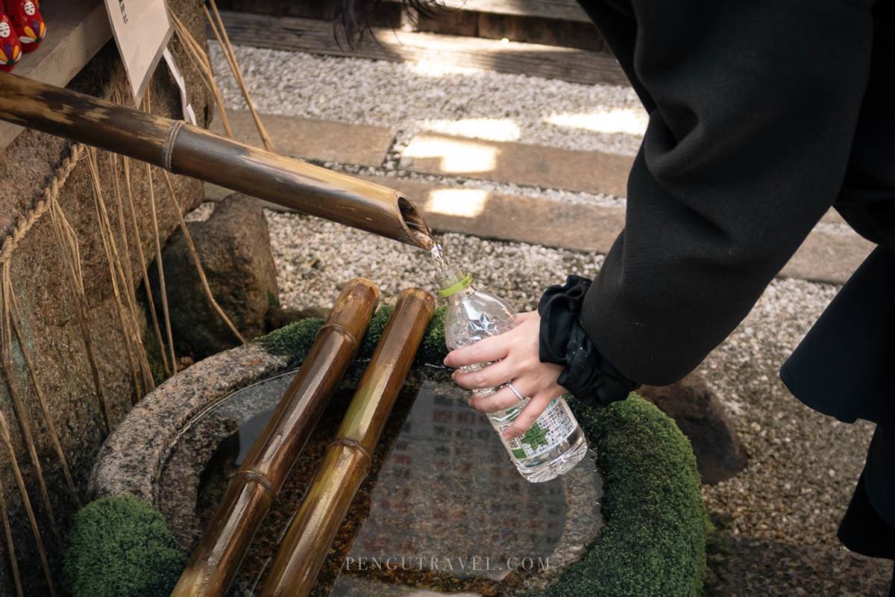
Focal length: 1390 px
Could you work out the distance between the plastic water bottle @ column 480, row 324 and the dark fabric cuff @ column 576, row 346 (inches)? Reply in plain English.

From the plastic water bottle @ column 480, row 324 to the dark fabric cuff @ column 576, row 346 it is 7.1 inches.

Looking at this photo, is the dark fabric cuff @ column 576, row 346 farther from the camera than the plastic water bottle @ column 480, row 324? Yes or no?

no

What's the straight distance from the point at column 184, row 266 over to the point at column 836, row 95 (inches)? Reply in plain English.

The point at column 184, row 266 and the point at column 836, row 95 sit about 31.6 inches from each other.

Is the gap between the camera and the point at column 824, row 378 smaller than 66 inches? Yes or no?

yes

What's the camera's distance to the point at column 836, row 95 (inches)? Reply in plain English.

The camera depth at the point at column 836, row 95 is 36.3 inches.

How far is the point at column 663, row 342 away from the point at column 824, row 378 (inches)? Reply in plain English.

As the crow flies, the point at column 663, row 342 to the point at column 824, row 378 is 7.6 inches.

